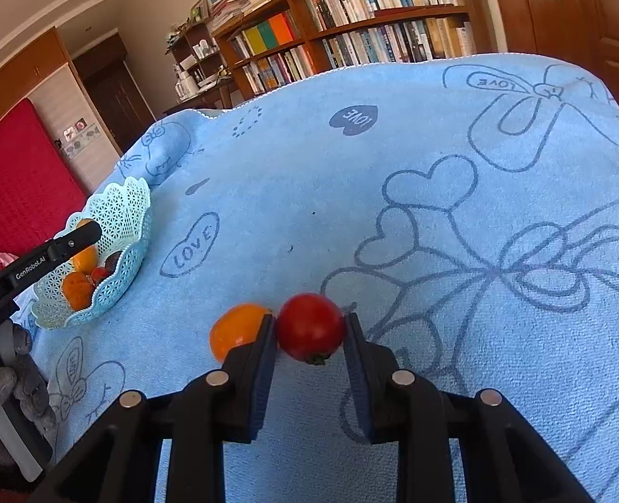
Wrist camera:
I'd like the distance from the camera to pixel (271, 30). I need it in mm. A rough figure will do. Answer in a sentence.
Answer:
Pixel (271, 30) has a depth from the camera of 1335 millimetres.
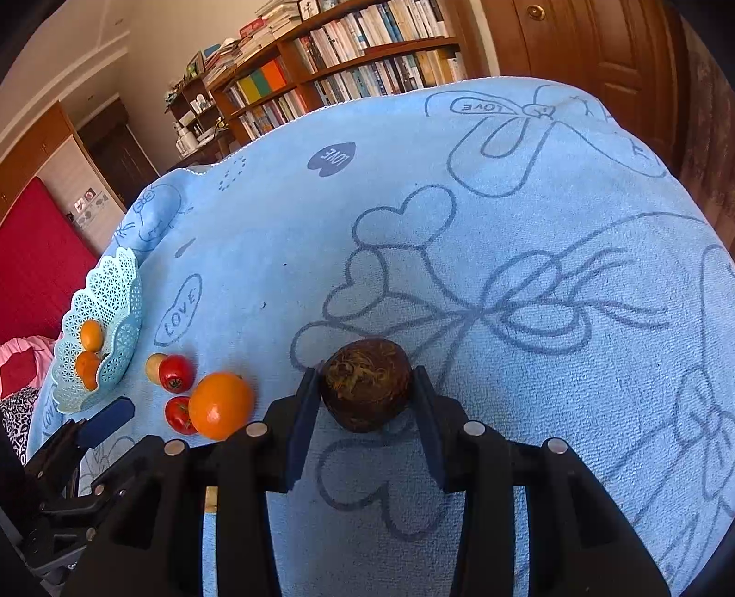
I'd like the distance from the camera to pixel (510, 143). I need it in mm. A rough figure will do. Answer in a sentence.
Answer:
Pixel (510, 143) has a depth from the camera of 201 millimetres.
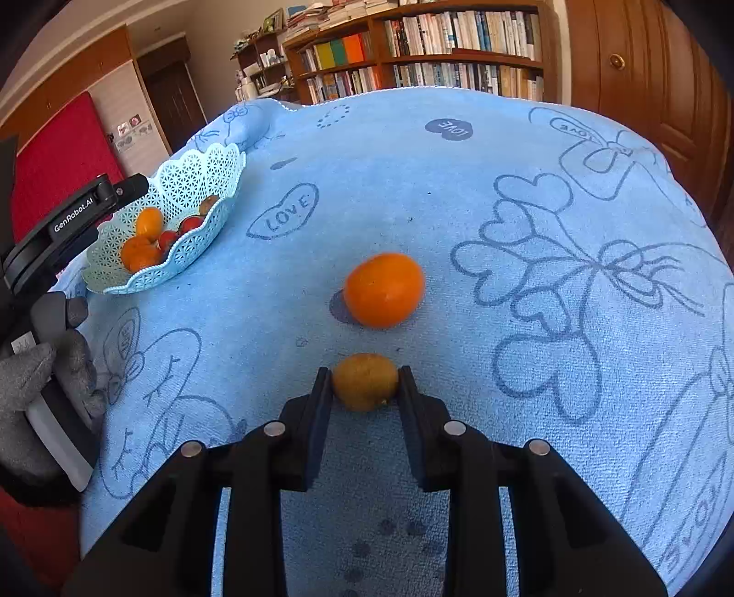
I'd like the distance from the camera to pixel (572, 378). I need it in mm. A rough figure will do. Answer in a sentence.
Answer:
Pixel (572, 378) has a depth from the camera of 107 millimetres.
